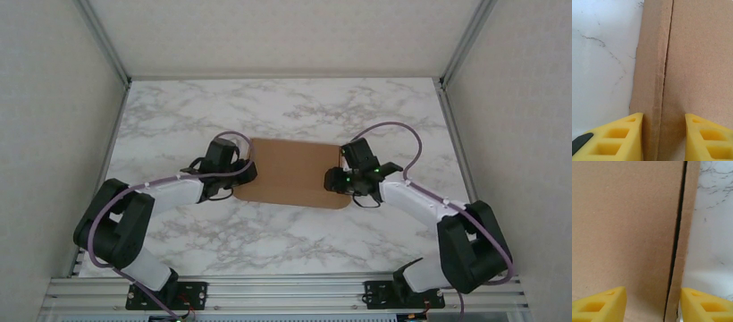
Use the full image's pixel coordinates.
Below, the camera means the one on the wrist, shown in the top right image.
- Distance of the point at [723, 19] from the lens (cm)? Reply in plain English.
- From the viewpoint of this photo, the point at [723, 19] is 14.0 cm away.
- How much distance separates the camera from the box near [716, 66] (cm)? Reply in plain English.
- Relative to the camera, the box near [716, 66] sits at a depth of 13.0 cm.
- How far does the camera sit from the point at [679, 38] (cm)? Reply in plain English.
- Judging by eye, the point at [679, 38] is 11.2 cm from the camera.
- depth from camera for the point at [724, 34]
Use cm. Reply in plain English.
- The picture puts the point at [724, 34] at a depth of 13.7 cm.
